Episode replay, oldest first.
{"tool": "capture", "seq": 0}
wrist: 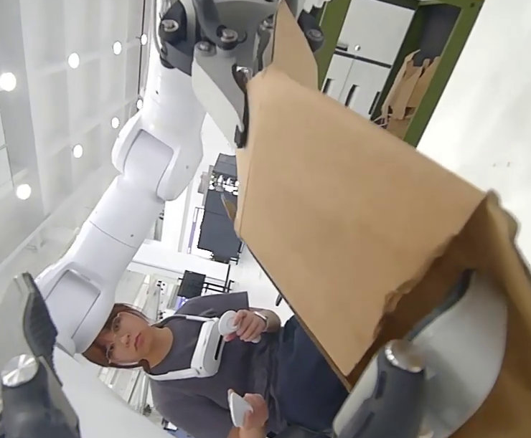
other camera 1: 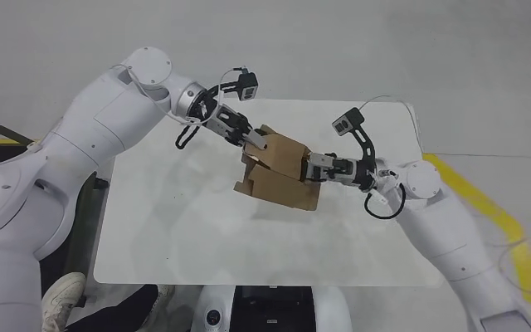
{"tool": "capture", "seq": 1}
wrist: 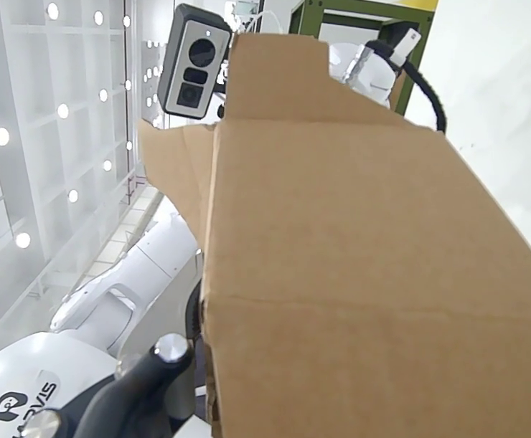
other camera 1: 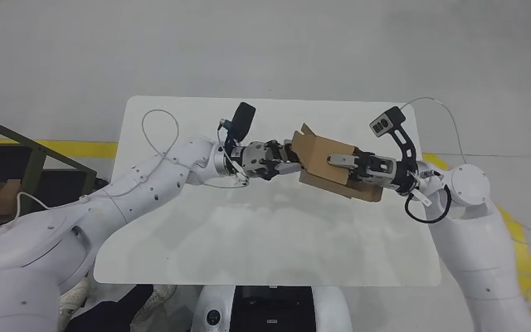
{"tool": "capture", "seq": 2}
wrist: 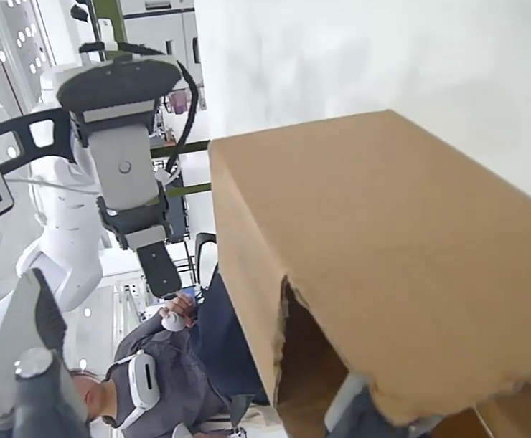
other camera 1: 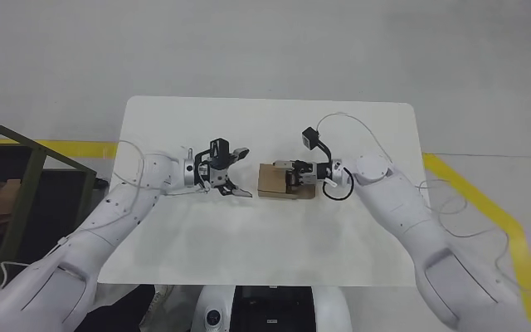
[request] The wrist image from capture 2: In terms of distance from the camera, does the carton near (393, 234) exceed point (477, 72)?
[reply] Nope.
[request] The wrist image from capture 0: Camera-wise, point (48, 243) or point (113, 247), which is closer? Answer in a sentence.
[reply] Point (113, 247) is the nearer one.
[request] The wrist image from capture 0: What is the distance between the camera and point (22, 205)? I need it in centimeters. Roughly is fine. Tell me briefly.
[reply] Somewhere near 512 cm.
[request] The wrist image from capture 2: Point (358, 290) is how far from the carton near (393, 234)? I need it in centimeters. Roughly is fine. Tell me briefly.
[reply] Close to 2 cm.
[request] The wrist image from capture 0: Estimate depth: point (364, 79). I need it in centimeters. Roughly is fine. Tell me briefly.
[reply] 164 cm, roughly.
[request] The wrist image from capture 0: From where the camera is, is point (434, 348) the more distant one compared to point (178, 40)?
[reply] Nope.
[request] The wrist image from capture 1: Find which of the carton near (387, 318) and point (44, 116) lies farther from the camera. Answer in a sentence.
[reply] The farther one is point (44, 116).
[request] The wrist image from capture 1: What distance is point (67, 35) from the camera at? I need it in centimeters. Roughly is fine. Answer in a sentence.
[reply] The depth is 581 cm.
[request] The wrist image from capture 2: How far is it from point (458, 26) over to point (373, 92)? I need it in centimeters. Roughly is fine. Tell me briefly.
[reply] Straight line: 5 cm.
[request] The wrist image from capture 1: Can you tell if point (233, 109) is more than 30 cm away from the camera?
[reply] Nope.
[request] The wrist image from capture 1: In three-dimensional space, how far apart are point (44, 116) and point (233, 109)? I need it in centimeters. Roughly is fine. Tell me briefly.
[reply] approx 662 cm
